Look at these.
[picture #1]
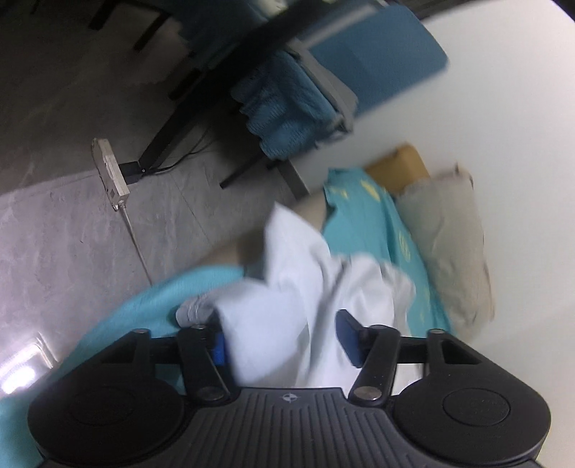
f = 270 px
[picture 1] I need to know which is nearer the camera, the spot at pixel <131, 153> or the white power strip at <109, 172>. Going with the white power strip at <109, 172>.
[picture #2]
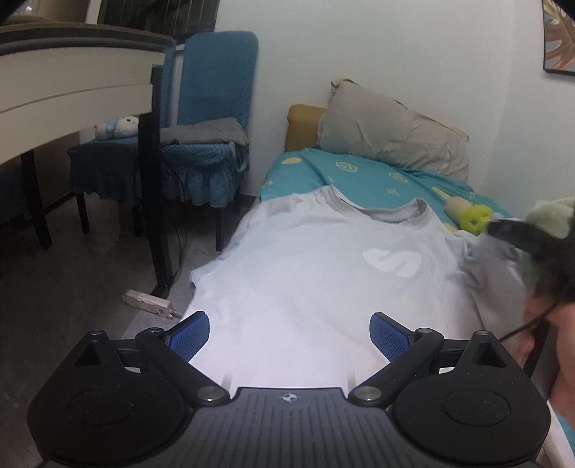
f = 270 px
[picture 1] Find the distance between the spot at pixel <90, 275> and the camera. 0.397 meters or so.
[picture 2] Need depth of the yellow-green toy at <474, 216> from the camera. 0.579 meters, roughly.
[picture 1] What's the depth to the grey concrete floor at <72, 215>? Depth: 0.395 meters.
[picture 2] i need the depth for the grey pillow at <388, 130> It's about 0.947 meters away.
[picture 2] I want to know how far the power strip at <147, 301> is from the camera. Its depth is about 0.729 meters.
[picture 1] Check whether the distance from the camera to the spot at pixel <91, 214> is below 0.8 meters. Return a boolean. True
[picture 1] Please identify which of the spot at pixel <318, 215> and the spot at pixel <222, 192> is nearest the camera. The spot at pixel <318, 215>, it seems.
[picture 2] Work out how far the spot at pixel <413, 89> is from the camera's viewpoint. Approximately 1.006 meters.
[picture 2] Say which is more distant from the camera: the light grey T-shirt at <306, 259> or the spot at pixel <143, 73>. That's the spot at pixel <143, 73>.
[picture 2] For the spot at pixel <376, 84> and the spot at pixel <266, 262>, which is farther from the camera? The spot at pixel <376, 84>.
